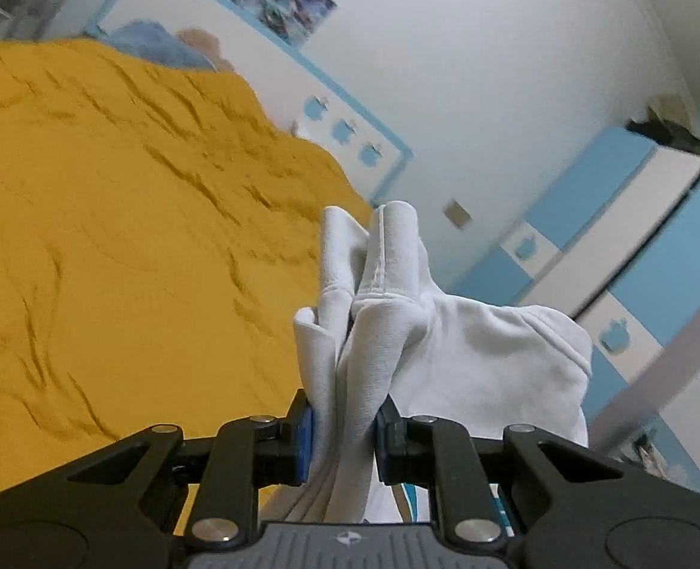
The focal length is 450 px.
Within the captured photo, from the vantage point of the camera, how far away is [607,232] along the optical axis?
5.899 feet

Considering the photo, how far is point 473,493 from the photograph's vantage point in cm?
7.1

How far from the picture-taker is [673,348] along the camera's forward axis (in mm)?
1387

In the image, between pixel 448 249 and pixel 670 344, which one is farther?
pixel 448 249

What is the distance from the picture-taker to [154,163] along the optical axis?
90.2 centimetres

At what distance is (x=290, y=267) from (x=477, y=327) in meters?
0.808

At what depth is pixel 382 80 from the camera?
180.0 cm

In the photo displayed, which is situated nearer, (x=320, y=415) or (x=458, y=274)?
(x=320, y=415)

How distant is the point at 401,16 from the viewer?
167.1 centimetres

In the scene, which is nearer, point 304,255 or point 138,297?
point 138,297

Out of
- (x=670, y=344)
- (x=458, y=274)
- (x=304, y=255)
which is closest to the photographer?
(x=304, y=255)

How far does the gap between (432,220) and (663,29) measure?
1.850 m

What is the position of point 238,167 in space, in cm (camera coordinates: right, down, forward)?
(-32.7, -34.5, 125.6)

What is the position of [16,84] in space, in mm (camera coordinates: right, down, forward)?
(-614, -374, 592)

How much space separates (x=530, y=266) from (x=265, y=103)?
1448 millimetres

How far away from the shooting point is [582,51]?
1.851 metres

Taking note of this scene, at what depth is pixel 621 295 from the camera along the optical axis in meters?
1.597

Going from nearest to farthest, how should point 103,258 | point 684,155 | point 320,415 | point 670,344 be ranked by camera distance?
1. point 320,415
2. point 103,258
3. point 670,344
4. point 684,155

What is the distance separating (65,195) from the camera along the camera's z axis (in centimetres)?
54.2

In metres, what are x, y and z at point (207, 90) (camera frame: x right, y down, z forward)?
(-0.446, -0.611, 1.259)

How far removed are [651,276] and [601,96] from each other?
1100 mm

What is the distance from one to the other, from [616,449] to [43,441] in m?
2.006

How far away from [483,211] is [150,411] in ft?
6.885
